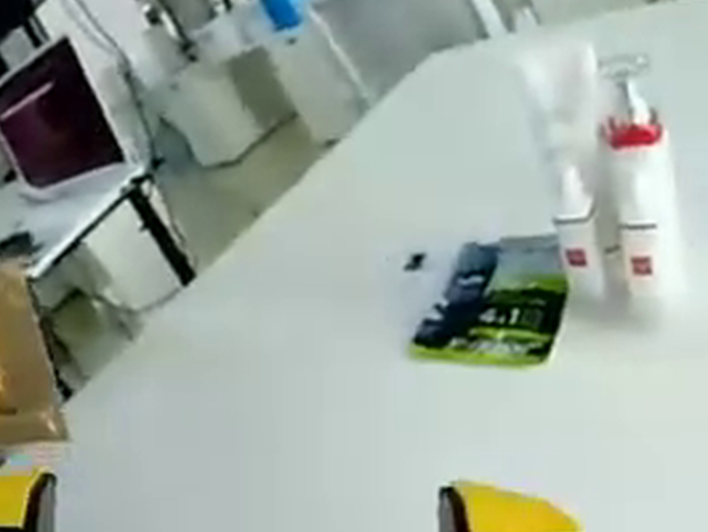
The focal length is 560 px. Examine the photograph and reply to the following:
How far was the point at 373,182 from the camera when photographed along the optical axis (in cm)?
73.7

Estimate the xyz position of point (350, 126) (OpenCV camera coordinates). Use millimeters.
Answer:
(-9, -766, 3050)

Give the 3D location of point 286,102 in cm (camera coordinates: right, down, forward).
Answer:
(-47.7, -120.3, 400.5)

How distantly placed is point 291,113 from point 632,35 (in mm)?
3464

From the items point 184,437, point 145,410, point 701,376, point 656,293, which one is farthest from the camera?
point 145,410

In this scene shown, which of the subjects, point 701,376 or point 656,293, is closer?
point 701,376

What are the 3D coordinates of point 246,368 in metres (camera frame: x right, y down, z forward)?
(-0.096, 0.095, 0.503)

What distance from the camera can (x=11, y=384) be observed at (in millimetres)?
150

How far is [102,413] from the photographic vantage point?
20.46 inches

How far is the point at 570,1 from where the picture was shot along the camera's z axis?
6.716 feet

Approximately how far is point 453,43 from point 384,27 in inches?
6.69

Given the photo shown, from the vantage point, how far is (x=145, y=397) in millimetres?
522

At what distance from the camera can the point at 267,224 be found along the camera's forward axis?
0.766 meters

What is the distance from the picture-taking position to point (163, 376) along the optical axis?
21.34 inches

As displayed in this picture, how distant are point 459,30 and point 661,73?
672mm

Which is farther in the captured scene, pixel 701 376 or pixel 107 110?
pixel 107 110

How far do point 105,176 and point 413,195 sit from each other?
0.484 meters

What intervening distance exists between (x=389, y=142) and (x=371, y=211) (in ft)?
0.690

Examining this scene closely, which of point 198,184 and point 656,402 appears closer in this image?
point 656,402

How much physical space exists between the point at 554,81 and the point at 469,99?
0.541 metres

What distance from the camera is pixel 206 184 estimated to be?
11.958 ft

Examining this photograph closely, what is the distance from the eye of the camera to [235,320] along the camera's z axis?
57.9cm

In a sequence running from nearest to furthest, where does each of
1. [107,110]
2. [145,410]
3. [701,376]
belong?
[701,376] < [145,410] < [107,110]
